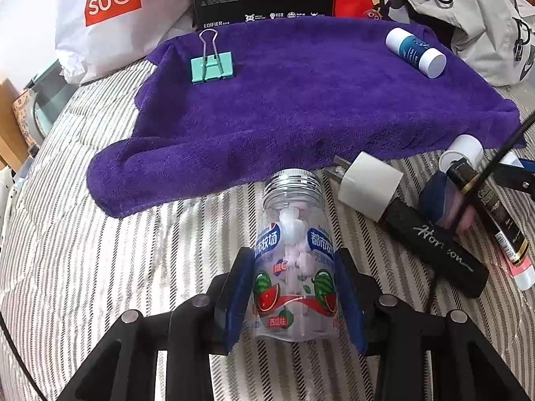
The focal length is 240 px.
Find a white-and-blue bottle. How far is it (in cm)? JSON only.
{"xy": [415, 52], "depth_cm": 22.2}
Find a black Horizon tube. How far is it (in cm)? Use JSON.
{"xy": [437, 248], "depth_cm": 11.7}
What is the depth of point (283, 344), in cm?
10.2
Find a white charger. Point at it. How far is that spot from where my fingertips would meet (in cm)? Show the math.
Where the fingertips would meet: at (293, 255), depth ≈ 13.1 cm
White charger: at (371, 185), depth ≈ 12.5 cm
Ahead = object depth − fingertip depth = 12.5 − 13.1 = -0.6 cm
Right of the fingertips ≈ 4.1 cm
Down from the fingertips ≈ -3.8 cm
Straight-line distance = √(ahead² + right² + down²) = √((-0.6)² + 4.1² + (-3.8)²) = 5.6 cm
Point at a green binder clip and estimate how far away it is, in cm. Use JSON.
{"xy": [212, 66], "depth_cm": 20.8}
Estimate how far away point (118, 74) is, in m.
0.262
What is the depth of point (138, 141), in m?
0.120
